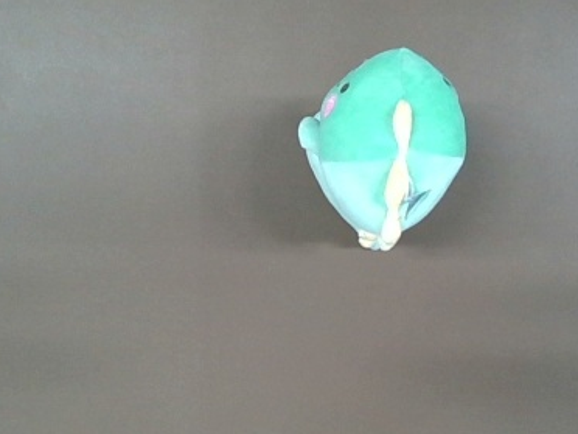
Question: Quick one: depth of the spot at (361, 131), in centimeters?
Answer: Close to 39.4 centimeters.

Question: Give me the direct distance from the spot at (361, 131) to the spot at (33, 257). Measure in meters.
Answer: Looks like 0.375 meters.

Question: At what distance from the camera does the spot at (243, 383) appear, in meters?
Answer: Depth: 0.602 meters.

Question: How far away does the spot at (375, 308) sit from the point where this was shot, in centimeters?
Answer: Around 58.4 centimeters.

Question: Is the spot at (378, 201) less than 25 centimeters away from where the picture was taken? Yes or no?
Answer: No

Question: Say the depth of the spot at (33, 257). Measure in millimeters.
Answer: Looks like 600 millimeters.

